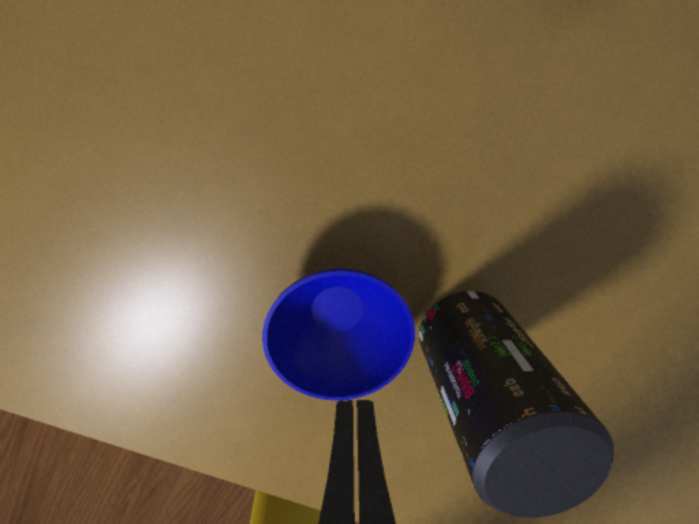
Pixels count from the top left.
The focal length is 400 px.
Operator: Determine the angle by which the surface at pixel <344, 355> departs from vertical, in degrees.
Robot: 43
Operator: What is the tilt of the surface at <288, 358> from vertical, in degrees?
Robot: 28
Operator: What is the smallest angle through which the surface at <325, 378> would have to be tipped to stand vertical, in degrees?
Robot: 28
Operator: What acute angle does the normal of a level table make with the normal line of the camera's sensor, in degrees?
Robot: 23
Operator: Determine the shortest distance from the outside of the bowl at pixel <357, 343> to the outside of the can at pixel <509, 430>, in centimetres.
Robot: 1.4
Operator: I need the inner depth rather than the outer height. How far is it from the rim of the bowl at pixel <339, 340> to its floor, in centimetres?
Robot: 3.7
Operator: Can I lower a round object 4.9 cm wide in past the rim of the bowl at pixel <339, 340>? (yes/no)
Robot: yes
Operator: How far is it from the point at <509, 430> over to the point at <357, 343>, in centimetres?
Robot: 12.6
